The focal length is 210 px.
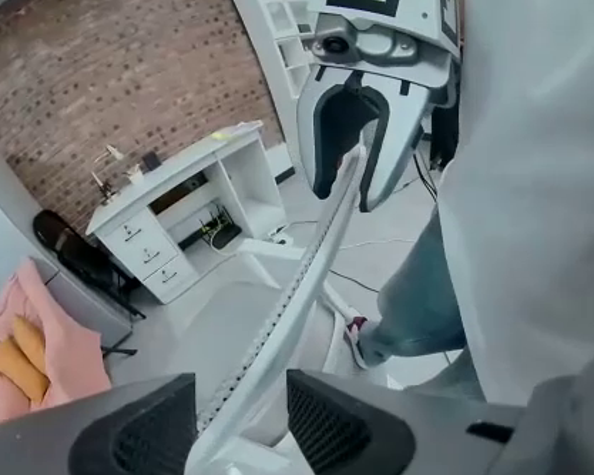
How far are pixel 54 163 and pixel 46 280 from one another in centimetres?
84.3

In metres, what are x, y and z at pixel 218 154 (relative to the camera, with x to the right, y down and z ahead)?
(-0.434, -0.493, 1.163)

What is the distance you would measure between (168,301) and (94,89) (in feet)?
5.22

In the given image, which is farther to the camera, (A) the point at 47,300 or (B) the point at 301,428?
(A) the point at 47,300

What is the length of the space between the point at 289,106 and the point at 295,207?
2.908 feet

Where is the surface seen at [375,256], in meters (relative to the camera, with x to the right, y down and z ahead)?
(0.437, 0.097, 1.212)

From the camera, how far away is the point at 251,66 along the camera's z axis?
161.0 cm

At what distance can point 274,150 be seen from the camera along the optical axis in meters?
2.06

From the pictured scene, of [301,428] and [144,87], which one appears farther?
[144,87]

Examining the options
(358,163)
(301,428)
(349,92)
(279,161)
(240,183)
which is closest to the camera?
(301,428)

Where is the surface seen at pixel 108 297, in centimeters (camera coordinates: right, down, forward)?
(-123.0, 38.4, 103.3)

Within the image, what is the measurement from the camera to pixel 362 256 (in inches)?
48.28

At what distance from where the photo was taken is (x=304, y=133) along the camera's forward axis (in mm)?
176

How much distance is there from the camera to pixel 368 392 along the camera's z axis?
73mm

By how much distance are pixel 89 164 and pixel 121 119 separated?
399 mm

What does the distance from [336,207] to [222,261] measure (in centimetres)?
146.2

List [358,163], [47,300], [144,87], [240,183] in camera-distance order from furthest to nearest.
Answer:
[240,183], [144,87], [47,300], [358,163]

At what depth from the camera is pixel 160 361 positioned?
0.93m

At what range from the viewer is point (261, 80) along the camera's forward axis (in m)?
1.72

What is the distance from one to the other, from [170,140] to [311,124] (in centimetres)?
167.3

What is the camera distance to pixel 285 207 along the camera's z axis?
72.25 inches

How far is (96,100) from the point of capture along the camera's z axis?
0.92 m

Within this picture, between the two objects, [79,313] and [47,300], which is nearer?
[47,300]
